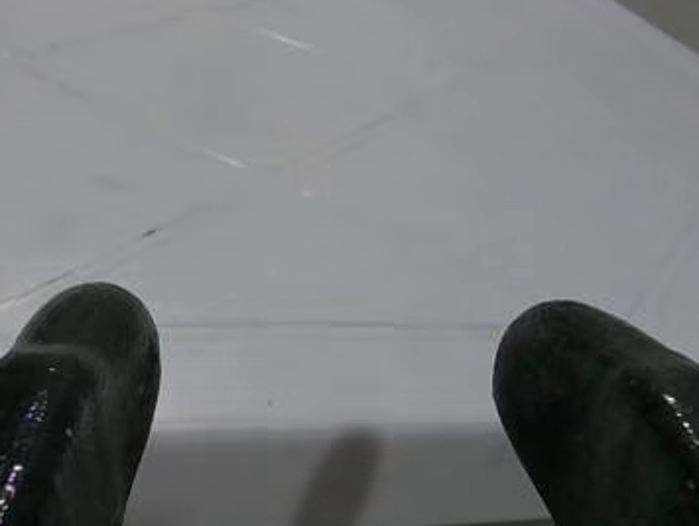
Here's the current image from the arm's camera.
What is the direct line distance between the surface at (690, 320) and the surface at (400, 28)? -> 0.227 metres.
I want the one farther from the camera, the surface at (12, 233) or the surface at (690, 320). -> The surface at (690, 320).
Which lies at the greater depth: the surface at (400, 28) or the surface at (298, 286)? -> The surface at (400, 28).
